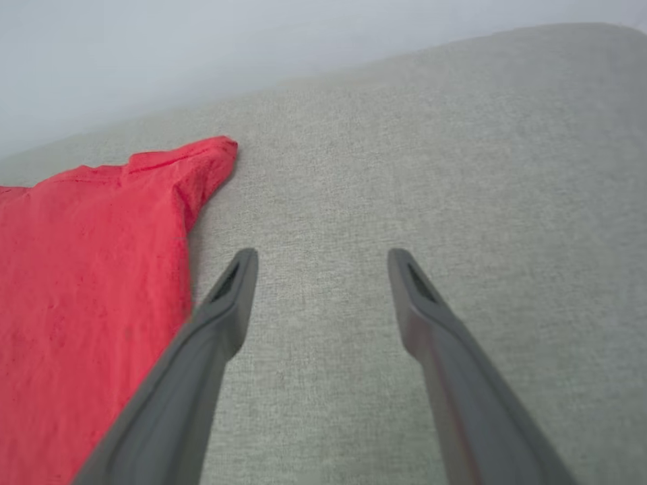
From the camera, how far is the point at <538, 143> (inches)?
8.8 inches
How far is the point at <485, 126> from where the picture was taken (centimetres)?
23.9 centimetres
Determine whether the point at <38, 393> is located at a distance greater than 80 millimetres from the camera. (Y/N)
Y
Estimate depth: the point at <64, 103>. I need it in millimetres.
507 millimetres
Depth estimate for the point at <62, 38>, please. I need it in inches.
16.7 inches
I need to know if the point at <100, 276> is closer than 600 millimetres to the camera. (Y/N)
Y
